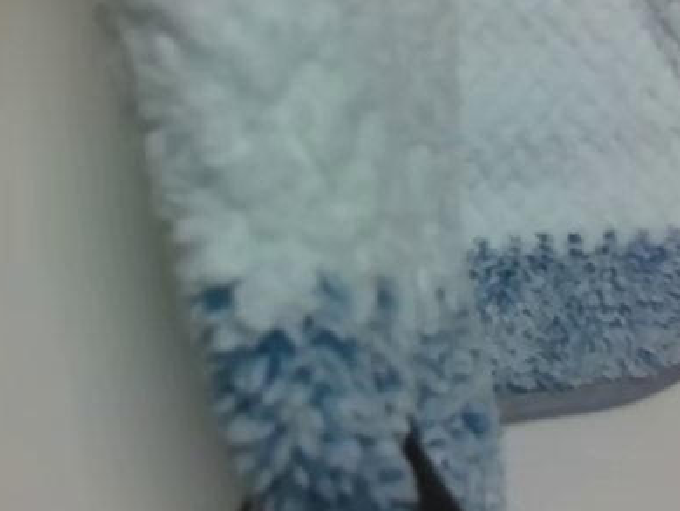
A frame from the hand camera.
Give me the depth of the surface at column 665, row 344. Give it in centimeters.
From the lens, the surface at column 665, row 344 is about 28.6 centimeters away.
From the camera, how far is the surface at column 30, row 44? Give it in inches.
Looking through the camera, the surface at column 30, row 44 is about 9.5 inches away.
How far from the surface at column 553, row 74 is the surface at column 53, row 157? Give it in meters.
The surface at column 53, row 157 and the surface at column 553, row 74 sit about 0.122 meters from each other.
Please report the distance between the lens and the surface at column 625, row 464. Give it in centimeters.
Seen from the camera, the surface at column 625, row 464 lies at a depth of 30.4 centimeters.
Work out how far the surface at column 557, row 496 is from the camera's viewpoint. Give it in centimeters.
From the viewpoint of this photo, the surface at column 557, row 496 is 30.2 centimeters away.
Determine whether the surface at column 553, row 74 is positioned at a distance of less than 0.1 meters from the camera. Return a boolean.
False
